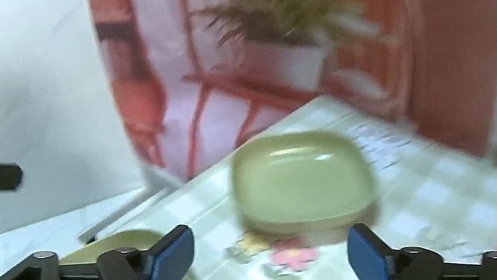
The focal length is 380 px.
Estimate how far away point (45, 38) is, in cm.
89.5
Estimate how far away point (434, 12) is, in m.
0.400
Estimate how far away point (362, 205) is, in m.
0.340
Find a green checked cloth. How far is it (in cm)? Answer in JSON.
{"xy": [444, 200], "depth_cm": 37.6}
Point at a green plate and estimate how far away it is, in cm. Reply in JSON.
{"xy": [308, 182], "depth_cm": 41.3}
